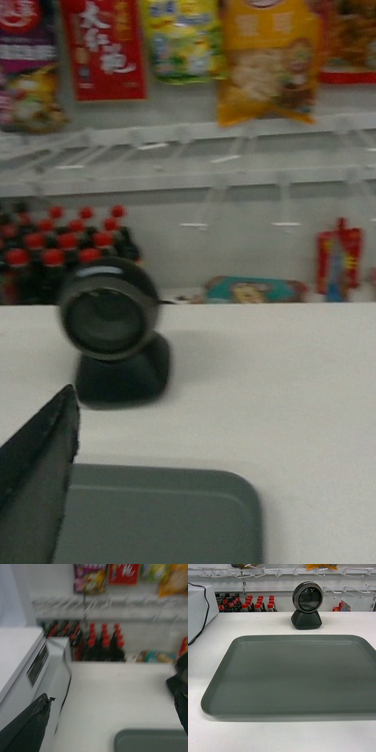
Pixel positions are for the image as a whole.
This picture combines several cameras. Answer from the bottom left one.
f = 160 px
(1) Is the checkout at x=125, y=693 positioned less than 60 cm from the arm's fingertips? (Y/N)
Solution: Y
